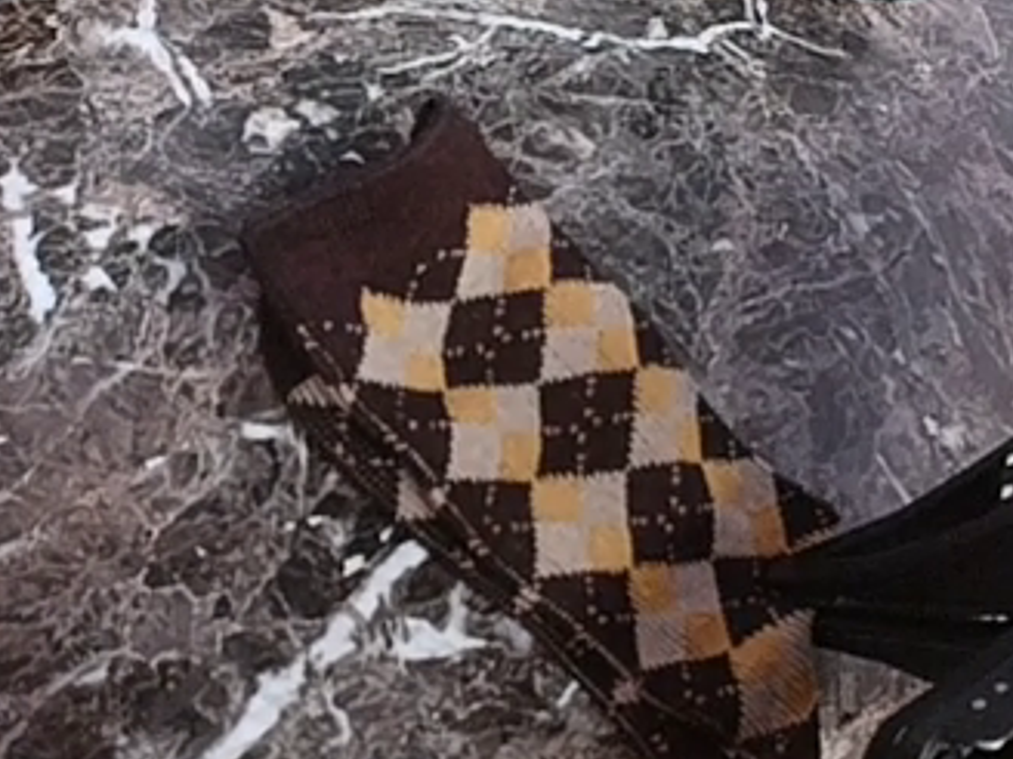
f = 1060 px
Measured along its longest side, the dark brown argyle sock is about 6.5 inches.
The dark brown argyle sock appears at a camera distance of 9.1 inches.
